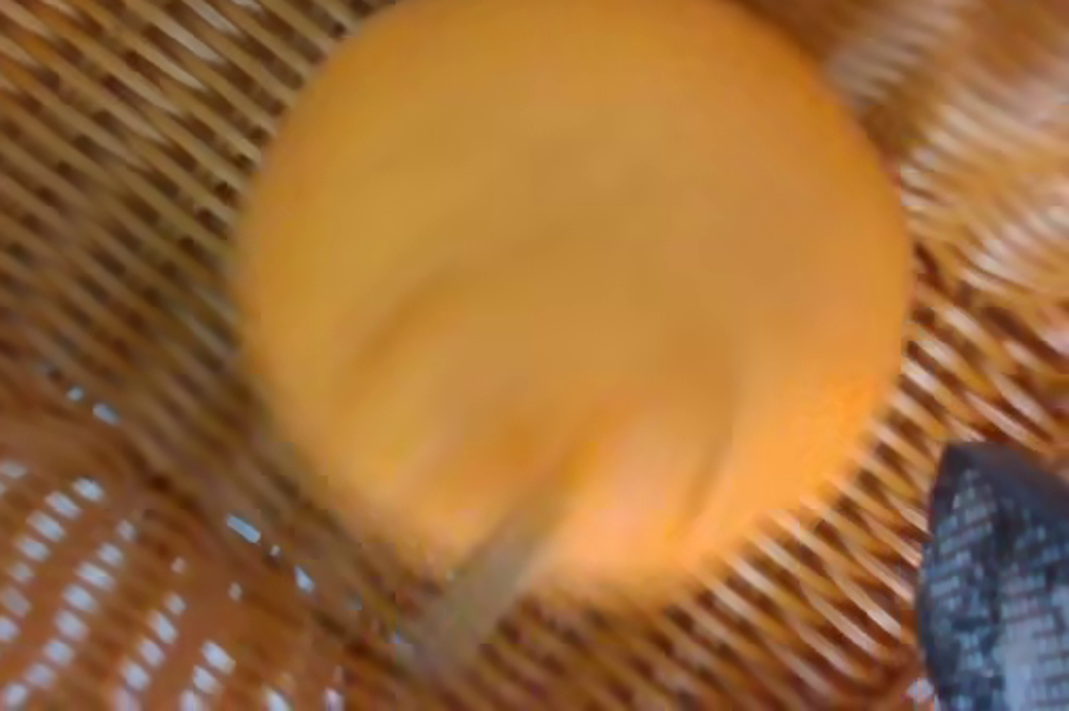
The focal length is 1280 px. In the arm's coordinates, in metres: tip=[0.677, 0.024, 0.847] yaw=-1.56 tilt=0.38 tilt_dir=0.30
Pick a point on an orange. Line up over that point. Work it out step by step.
Orange: pixel (575, 257)
Going straight down, the gripper lands at: (462, 355)
Offset right in the picture ≈ 0.015 m
Offset up in the picture ≈ 0.023 m
Picture right, in the arm's axes = (cos(yaw), sin(yaw)) = (cos(-1.56), sin(-1.56)) = (0.011, -1.000)
Picture up, in the arm's axes = (-sin(yaw), cos(yaw)) = (1.000, 0.011)
Move = offset right × picture right + offset up × picture up = 0.015 × (0.011, -1.000) + 0.023 × (1.000, 0.011) = (0.023, -0.015) m
Goal = tip + move = (0.677, 0.024) + (0.023, -0.015) = (0.700, 0.009) m
Distance to move = √(0.023² + (-0.015)²) = 0.027 m
Lined up before moving (within 0.02 m)? 0.027 ≥ 0.02, so no
